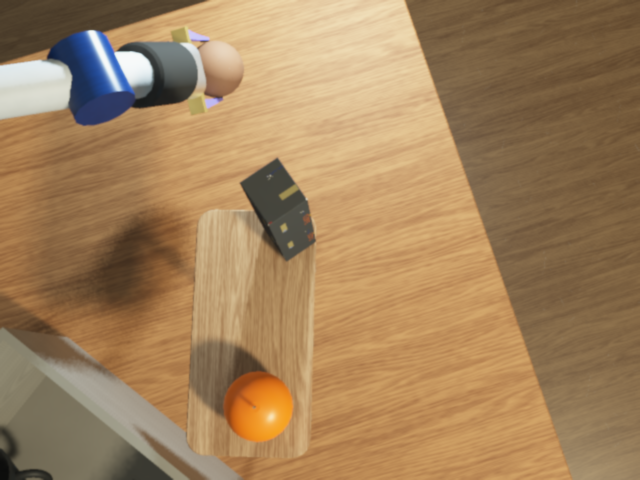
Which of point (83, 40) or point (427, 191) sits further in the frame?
point (427, 191)

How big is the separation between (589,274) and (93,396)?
1.272 meters

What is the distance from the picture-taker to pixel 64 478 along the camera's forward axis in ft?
3.593

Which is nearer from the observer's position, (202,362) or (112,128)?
(202,362)

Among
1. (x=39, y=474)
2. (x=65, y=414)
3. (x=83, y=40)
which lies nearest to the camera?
(x=83, y=40)

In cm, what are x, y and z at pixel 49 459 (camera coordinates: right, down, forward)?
(-35.8, 29.1, 110.0)

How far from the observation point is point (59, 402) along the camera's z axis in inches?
43.78

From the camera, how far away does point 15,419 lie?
111.0 cm

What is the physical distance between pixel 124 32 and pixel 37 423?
0.561 metres

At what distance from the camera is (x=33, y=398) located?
1.114 metres

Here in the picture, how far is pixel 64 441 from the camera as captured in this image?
3.619 feet

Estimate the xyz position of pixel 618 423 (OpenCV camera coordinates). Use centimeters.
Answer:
(64.7, 39.8, 180.0)

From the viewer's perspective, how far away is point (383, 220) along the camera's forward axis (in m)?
1.144

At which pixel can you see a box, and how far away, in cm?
(280, 208), 66.9 cm

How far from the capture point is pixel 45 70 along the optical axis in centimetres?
75.3

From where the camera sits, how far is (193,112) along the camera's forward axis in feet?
3.111

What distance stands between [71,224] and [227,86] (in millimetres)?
336

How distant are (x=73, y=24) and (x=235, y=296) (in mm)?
1363
